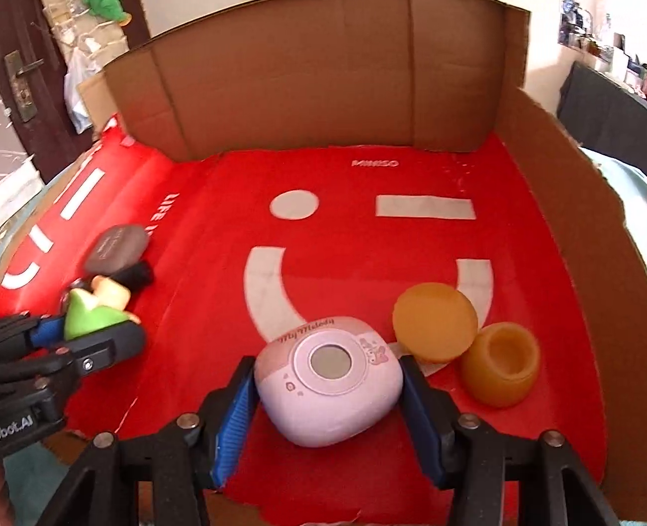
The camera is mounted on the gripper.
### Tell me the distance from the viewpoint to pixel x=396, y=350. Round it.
Approximately 12 centimetres

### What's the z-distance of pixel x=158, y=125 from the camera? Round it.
Approximately 25 centimetres

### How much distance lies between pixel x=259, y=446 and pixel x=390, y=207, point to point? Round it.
Approximately 16 centimetres

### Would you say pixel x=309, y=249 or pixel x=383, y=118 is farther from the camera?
Pixel x=383, y=118

